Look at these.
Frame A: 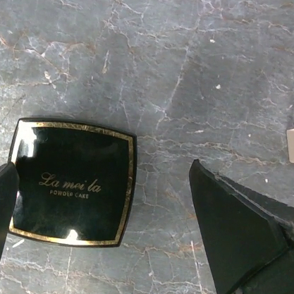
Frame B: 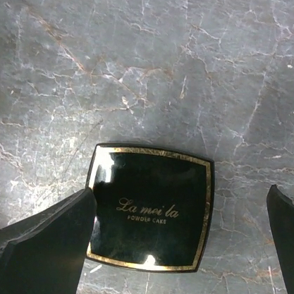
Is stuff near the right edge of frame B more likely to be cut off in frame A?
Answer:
no
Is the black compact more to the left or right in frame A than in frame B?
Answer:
left
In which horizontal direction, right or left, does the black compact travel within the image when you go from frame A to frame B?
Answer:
right
